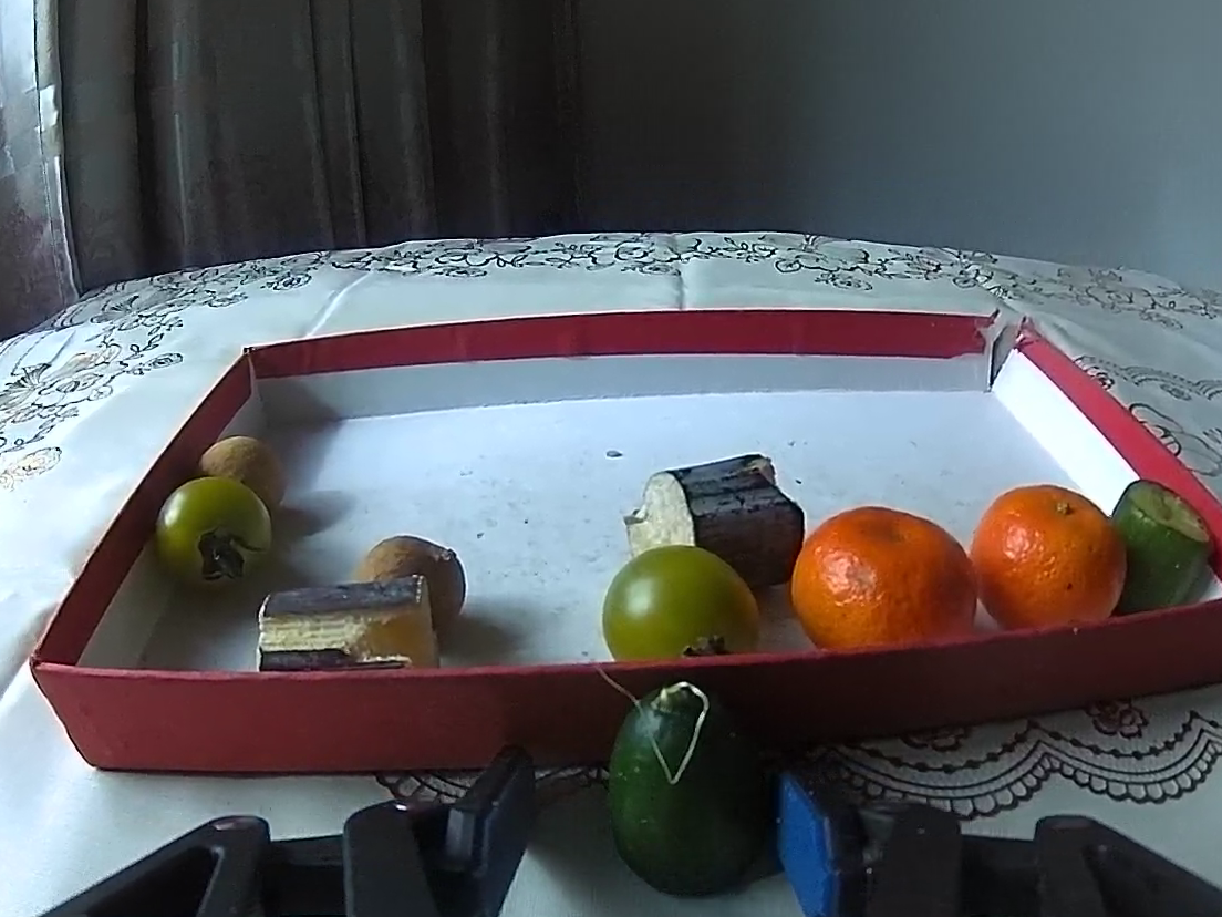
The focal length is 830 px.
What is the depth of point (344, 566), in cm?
22.6
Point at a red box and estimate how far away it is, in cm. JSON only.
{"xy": [325, 717], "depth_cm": 15.1}
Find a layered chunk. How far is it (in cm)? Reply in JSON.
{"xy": [344, 628], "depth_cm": 15.8}
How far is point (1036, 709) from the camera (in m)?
0.181
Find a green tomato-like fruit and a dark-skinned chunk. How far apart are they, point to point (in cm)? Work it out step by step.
Green tomato-like fruit: at (680, 606), depth: about 17.0 cm
Dark-skinned chunk: at (724, 517), depth: about 19.8 cm
Offset across the image: about 2.3 cm
Depth offset = 19.8 - 17.0 = 2.8 cm
Distance = sqrt(offset across the image^2 + depth offset^2) = sqrt(2.3^2 + 2.8^2) = 3.6 cm
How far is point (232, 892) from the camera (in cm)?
7.7
